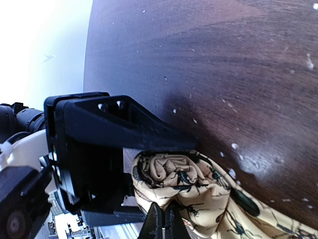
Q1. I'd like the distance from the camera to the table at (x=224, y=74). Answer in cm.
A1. Approximately 8 cm.

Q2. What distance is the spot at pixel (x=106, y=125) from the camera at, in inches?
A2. Approximately 4 in.

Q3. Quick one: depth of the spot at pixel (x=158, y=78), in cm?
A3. 14 cm.

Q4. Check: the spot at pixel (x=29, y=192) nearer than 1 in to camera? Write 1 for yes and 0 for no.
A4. 0

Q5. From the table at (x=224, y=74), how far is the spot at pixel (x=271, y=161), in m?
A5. Straight line: 0.05 m.

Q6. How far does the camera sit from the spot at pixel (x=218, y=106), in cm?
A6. Maybe 9 cm.

